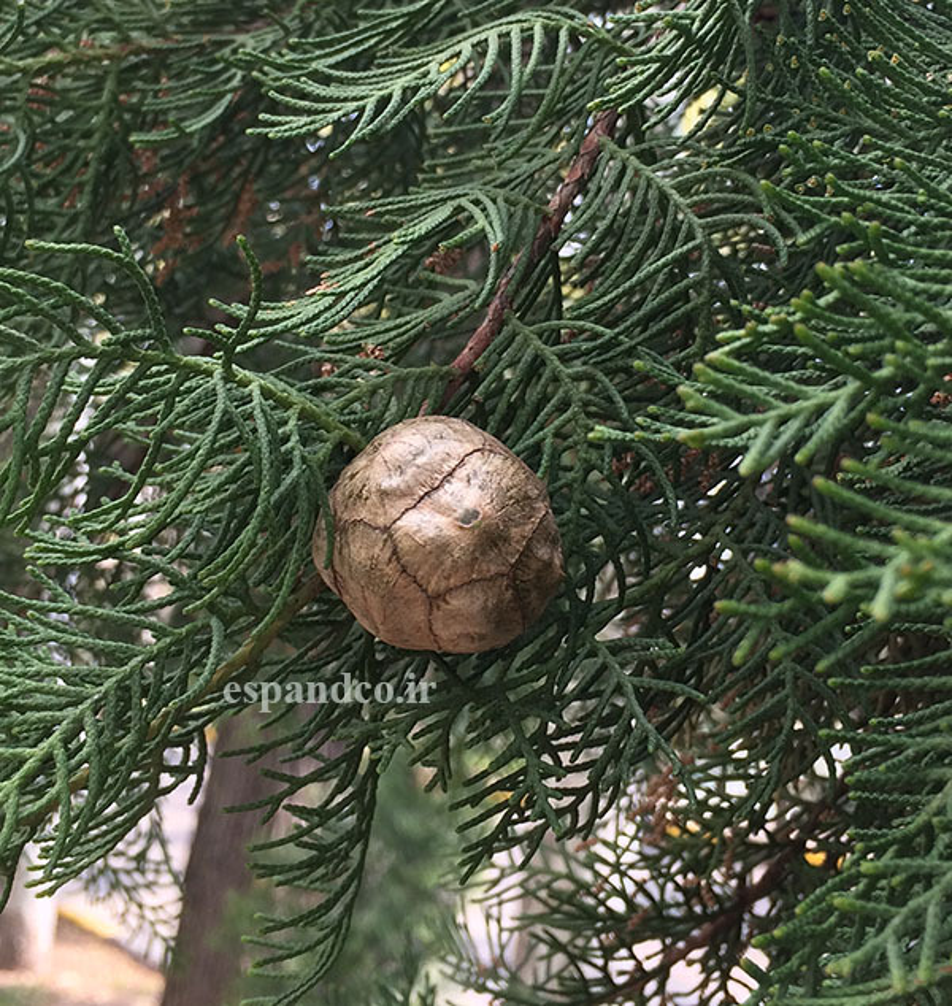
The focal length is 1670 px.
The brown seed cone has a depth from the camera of twenty centimetres.
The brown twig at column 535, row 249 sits twenty-three centimetres from the camera.
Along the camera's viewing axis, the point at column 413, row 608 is twenty centimetres out.
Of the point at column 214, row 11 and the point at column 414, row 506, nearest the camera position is the point at column 414, row 506.
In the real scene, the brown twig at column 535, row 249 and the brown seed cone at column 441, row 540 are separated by six centimetres, point to point.
